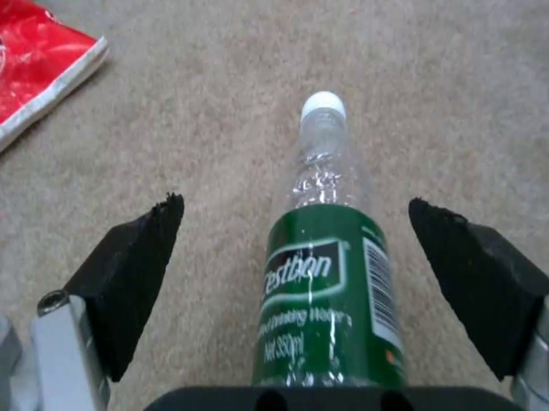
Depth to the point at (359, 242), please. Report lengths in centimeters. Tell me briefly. The camera is 12.1 cm from the point at (359, 242).
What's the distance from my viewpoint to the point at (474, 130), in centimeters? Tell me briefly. Roughly 24.9 cm from the viewpoint.
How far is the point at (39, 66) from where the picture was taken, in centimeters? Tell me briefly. It's about 24.2 cm away.
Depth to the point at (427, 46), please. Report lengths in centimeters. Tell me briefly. Approximately 31.1 cm.
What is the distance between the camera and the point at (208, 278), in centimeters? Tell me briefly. About 18.5 cm.
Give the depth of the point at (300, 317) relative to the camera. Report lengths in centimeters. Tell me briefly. Close to 10.5 cm.
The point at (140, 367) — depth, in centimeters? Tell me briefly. The camera is 16.0 cm from the point at (140, 367).
